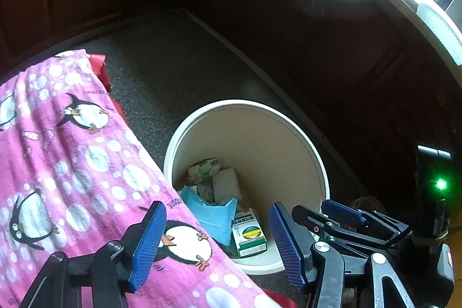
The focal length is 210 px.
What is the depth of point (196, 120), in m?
0.30
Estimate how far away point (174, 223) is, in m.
0.15
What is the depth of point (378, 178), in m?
0.80
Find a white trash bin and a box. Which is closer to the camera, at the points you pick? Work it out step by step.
White trash bin: at (275, 162), depth ≈ 42.7 cm
Box: at (249, 236), depth ≈ 34.7 cm
Depths: 34.7 < 42.7
Answer: box
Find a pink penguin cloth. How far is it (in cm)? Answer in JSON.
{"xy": [50, 171], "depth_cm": 13.3}
